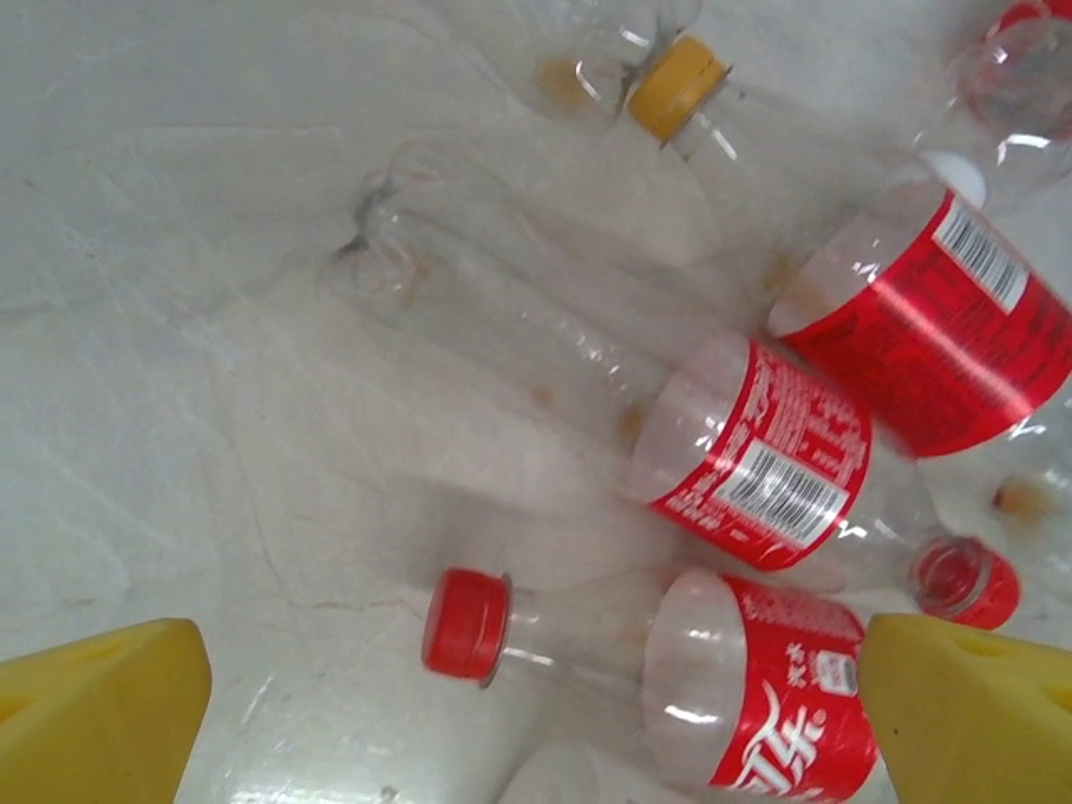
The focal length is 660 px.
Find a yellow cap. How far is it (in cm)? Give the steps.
Position in the image: (690, 71)
Edges: (643, 124), (709, 48)
Apparent size = √((709 − 643)² + (124 − 48)²) = 101 px
Physical size ≈ 3.0 cm
Depth = focal length × physical size ÷ apparent size = 660 × 3.0 ÷ 101 = 19.6 cm
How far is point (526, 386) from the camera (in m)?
0.23
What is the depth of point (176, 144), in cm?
21.1
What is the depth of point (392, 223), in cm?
22.3
